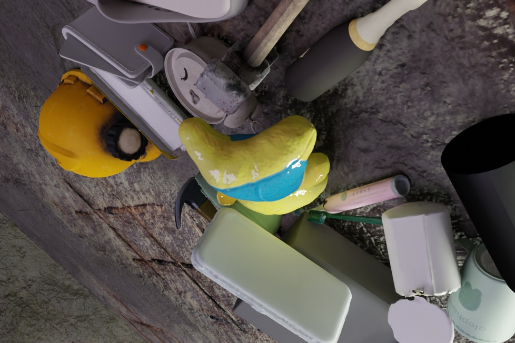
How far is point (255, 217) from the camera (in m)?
0.679
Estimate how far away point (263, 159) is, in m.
0.515
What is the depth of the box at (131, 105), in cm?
72.7
